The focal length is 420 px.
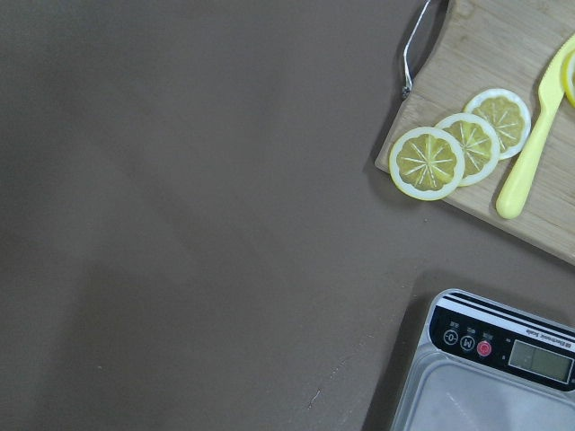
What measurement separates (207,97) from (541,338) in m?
0.34

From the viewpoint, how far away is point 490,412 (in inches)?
12.56

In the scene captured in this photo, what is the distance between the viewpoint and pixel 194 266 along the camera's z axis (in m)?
0.34

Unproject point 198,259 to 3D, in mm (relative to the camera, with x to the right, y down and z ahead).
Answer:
(-73, 34, 341)

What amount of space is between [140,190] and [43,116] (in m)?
0.10

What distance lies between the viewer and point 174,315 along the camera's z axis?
13.33 inches

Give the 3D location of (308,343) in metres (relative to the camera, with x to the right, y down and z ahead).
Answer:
(0.017, 0.104, 0.346)

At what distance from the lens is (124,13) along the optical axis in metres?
0.34

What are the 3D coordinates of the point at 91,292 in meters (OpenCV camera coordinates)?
(-0.157, 0.059, 0.334)

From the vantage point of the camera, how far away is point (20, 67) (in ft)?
1.09

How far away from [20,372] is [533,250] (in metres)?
0.44

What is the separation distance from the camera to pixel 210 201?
0.34 metres

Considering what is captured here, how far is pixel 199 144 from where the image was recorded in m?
0.34

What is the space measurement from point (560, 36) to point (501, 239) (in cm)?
17.8

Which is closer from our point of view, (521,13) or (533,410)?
(533,410)

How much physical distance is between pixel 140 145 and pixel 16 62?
0.12 meters

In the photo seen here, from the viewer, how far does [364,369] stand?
0.35 meters

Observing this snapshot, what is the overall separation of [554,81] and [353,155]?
175 millimetres

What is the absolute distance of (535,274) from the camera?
362 mm
